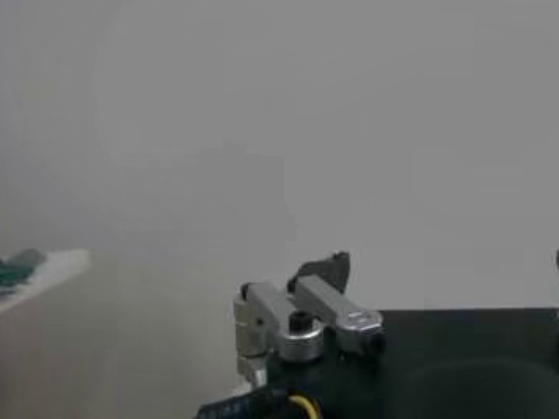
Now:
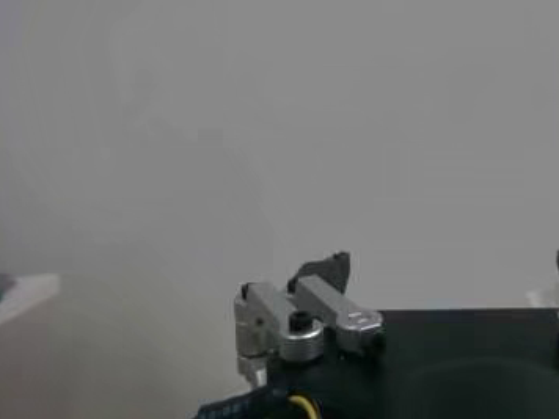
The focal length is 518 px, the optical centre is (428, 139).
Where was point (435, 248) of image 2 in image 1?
[463, 238]
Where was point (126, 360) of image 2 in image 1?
[151, 339]
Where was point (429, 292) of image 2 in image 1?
[455, 282]
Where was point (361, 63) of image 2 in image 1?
[393, 47]
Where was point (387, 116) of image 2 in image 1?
[417, 102]
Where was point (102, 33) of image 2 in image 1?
[135, 12]
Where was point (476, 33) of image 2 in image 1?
[511, 19]
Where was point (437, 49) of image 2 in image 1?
[470, 35]
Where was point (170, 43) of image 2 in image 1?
[202, 23]
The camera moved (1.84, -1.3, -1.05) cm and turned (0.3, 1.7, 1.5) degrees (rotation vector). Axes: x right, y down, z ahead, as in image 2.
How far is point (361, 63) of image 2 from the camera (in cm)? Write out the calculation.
Match in image 1: (393, 47)
Lens distortion: small
With the camera's turn undone = (393, 47) rotated by (-0.3, -1.7, -1.5) degrees = (375, 51)
Parallax in x = 375 - 361 = 14 px
Pixels from centre = 375 - 428 = -53 px
Depth = (focal length × move right - pixels from centre × move ahead) / parallax = (518 × 1.84 - (-53) × (-1.05)) / 14 = (953.12 - 55.65) / 14 = 897.47 / 14 = 64.1 cm
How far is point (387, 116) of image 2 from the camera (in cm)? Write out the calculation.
Match in image 1: (417, 102)
Lens distortion: small
With the camera's turn undone = (417, 102) rotated by (-0.3, -1.7, -1.5) degrees = (401, 105)
Parallax in x = 401 - 387 = 14 px
Pixels from centre = 401 - 428 = -27 px
Depth = (focal length × move right - pixels from centre × move ahead) / parallax = (518 × 1.84 - (-27) × (-1.05)) / 14 = (953.12 - 28.35) / 14 = 924.77 / 14 = 66.1 cm
